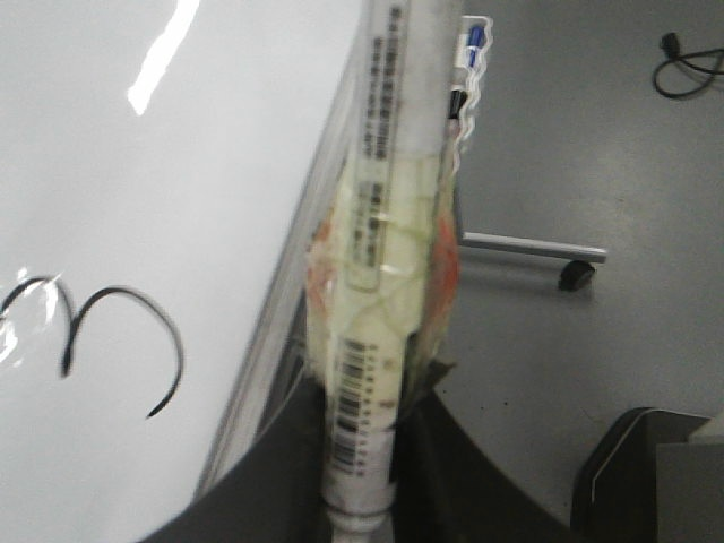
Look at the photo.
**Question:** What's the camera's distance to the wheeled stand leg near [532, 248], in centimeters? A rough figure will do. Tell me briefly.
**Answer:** 113 centimetres or so.

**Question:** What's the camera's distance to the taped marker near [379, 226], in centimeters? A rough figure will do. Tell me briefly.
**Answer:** 8 centimetres or so.

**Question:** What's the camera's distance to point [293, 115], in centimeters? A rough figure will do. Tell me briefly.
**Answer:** 32 centimetres or so.

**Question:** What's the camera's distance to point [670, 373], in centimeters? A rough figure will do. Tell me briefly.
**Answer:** 104 centimetres or so.

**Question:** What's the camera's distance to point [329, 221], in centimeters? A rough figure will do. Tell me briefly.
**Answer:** 9 centimetres or so.

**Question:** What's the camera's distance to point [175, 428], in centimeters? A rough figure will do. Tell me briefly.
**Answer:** 24 centimetres or so.

